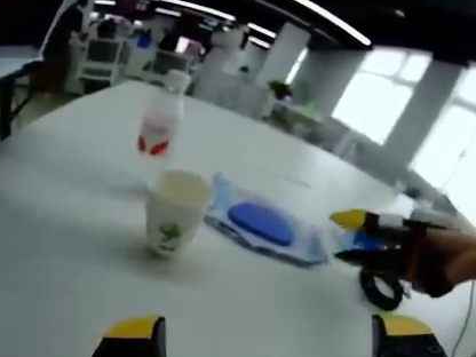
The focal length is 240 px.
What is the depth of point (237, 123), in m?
0.92
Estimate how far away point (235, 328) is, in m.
0.23
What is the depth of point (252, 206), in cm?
40.5
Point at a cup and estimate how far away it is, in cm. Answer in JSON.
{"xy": [181, 196], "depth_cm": 26.3}
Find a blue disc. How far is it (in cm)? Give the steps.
Position in the image: (259, 220)
Endpoints: (232, 206), (295, 237)
Size in pixels = sqrt((295 - 232)**2 + (237 - 206)**2) = 70 px
Actual size ~ 11.2 cm
Depth = focal length * actual size / size in pixels = 240 * 11.2 / 70 = 38.4 cm
